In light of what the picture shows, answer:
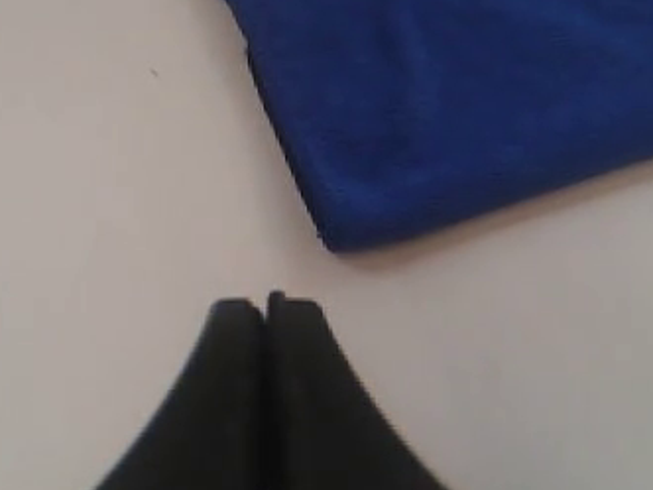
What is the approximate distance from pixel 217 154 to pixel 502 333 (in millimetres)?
142

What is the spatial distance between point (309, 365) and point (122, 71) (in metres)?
0.369

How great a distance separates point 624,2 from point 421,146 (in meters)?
0.141

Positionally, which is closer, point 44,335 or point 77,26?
point 44,335

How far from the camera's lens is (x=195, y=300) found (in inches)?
15.49

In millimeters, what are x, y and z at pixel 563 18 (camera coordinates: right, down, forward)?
(115, -110, 471)

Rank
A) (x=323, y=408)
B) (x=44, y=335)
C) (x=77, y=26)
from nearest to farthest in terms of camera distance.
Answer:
(x=323, y=408) → (x=44, y=335) → (x=77, y=26)

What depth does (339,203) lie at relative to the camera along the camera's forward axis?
40.4 cm

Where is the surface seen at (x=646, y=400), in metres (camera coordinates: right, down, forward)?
(0.121, 0.058, 0.395)

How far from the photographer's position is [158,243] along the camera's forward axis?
0.404 m

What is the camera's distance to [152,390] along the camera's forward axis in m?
0.374

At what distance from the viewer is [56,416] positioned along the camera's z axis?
1.199ft

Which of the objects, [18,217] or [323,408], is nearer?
[323,408]

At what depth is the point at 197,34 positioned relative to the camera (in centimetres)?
46.1

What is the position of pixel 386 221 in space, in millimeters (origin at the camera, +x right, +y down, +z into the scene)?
(25, -10, 403)

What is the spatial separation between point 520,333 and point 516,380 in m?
0.020

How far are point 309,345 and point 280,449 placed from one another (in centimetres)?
1.6

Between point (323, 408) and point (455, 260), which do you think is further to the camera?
point (455, 260)

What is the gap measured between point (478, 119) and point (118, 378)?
0.631 ft

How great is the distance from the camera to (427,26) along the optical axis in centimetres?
46.2

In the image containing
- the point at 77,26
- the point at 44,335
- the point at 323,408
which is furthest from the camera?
the point at 77,26

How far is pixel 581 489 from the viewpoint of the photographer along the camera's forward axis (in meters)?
0.375

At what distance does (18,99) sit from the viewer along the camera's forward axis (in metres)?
0.431
